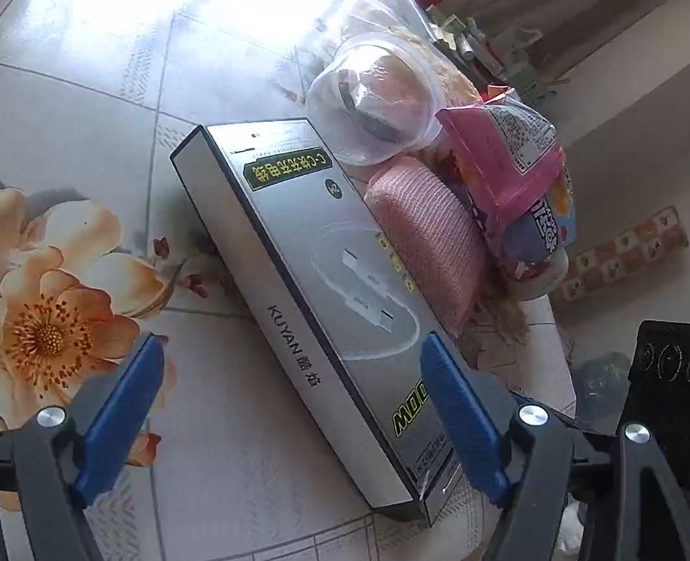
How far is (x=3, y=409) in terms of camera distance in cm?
8.3

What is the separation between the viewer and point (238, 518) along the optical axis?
0.414 feet

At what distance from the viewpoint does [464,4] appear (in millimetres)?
1093

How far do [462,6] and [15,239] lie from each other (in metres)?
1.45

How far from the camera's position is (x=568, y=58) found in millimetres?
1188

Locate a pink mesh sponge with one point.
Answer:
(428,244)

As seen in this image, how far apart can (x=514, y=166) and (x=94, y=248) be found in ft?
0.79

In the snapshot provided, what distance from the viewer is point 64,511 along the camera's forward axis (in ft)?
0.15

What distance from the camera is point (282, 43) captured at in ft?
0.86

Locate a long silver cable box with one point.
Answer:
(324,289)

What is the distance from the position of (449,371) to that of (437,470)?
0.278ft

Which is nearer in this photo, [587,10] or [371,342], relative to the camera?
[371,342]

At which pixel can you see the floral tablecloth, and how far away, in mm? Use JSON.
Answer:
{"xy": [32, 93], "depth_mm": 116}

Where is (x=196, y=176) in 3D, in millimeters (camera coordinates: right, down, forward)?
(-57, -40, 143)

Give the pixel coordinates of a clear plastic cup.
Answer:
(375,107)

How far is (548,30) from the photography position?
1.12m

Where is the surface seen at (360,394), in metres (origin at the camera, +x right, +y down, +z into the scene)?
(0.006, 0.043, 0.146)

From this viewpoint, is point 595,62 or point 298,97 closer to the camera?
point 298,97

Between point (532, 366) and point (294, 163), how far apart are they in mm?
301

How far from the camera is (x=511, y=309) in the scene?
0.35 metres

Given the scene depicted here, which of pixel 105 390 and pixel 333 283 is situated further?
pixel 333 283
